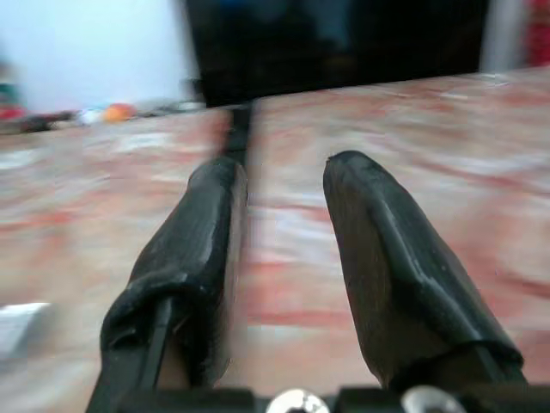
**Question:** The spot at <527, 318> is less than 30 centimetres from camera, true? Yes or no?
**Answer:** Yes.

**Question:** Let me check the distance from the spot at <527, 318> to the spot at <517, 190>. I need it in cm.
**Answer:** 19 centimetres.

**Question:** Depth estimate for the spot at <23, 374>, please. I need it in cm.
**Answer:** 25 centimetres.

